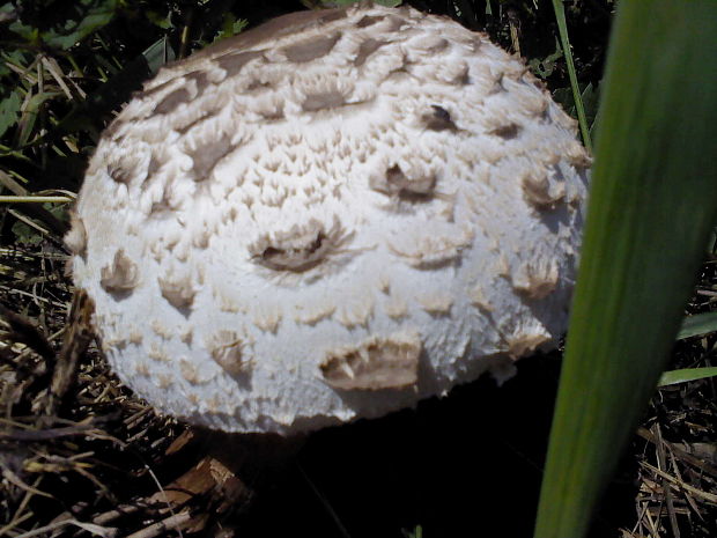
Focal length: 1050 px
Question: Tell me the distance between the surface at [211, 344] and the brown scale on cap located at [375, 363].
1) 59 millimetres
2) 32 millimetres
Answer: 2

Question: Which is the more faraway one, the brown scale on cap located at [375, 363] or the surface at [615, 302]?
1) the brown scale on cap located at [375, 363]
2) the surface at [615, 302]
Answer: 1

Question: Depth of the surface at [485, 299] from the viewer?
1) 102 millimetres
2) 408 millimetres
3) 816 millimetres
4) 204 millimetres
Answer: 4

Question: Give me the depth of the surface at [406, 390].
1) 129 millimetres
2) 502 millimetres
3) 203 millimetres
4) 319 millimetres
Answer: 3

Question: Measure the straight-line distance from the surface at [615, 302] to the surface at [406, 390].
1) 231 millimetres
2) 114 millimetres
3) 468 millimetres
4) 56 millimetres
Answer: 4

